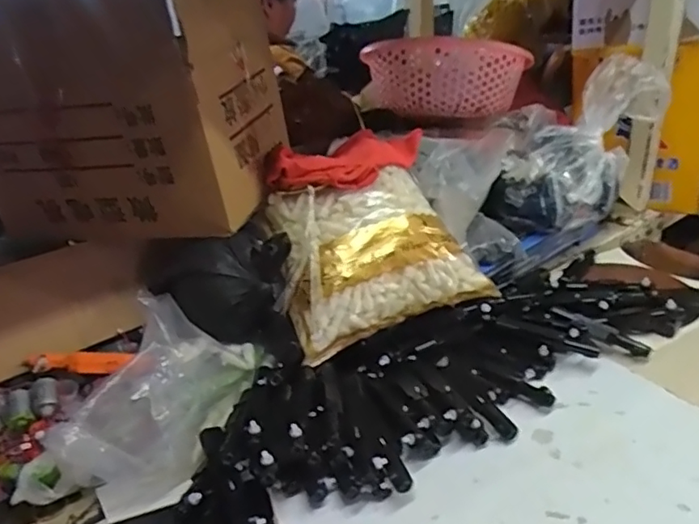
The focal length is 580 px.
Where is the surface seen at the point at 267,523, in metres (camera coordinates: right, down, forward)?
(-0.069, 0.221, 0.493)

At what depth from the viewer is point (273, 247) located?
0.619m

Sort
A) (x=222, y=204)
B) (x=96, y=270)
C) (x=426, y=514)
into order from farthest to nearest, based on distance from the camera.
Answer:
(x=96, y=270)
(x=222, y=204)
(x=426, y=514)

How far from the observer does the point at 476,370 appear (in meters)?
0.656

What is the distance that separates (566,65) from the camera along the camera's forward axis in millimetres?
1055

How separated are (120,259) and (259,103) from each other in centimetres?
24.4

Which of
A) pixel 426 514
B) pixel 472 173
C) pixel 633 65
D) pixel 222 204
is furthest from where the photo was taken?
pixel 633 65

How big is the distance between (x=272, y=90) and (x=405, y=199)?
227 millimetres

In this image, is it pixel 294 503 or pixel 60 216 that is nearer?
pixel 294 503

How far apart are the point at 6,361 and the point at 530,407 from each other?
54.8cm

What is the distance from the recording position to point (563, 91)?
1.103 m

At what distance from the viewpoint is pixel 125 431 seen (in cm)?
55.7

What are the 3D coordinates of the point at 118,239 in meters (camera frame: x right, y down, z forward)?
(-0.262, -0.025, 0.668)

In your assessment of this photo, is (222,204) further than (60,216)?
No

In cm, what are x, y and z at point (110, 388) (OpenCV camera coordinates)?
(-21.3, 11.3, 52.5)

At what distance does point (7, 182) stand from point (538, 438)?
2.085ft

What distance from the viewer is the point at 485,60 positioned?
2.931 feet

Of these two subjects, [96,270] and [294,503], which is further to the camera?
[96,270]

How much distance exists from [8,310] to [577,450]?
602 millimetres

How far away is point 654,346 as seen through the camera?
689 mm

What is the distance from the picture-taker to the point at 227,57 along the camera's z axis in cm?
63.6

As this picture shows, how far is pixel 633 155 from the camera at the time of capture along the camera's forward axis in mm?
967
